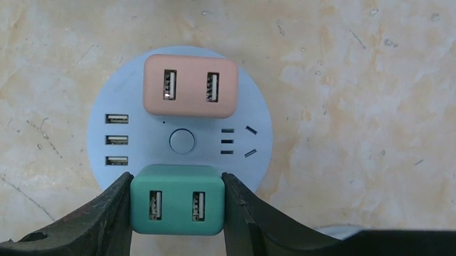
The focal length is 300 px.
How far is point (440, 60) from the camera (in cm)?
21.5
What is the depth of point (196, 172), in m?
0.136
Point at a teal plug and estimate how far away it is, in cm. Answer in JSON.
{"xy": [177, 192], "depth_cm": 12.2}
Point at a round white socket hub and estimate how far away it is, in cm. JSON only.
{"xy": [226, 144], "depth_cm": 17.3}
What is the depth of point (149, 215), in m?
0.123
